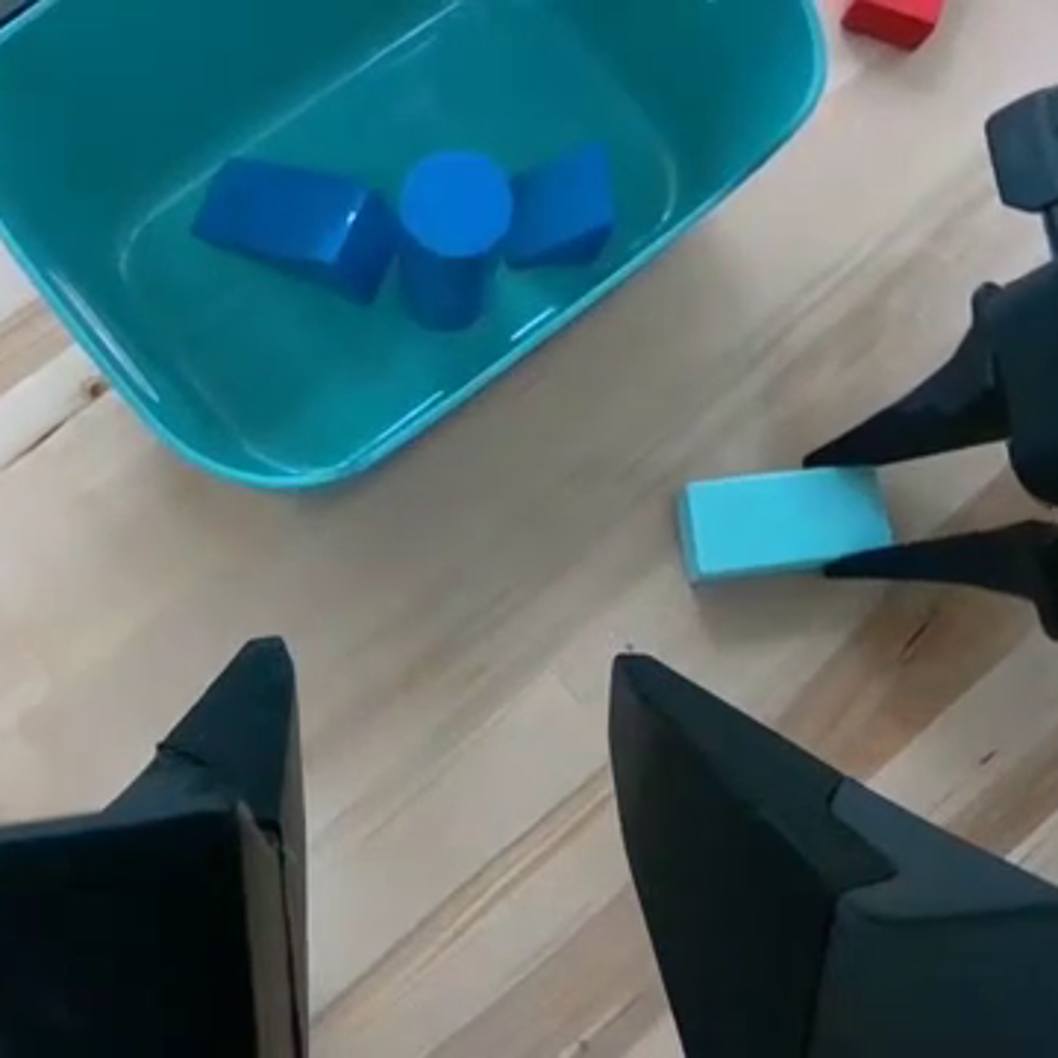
Does the block at column 771, row 524 measure more than 1.8cm in width?
yes

Tell me whether the teal bin at column 286, row 383 is left or right of the block at column 771, row 524 in the image.
left

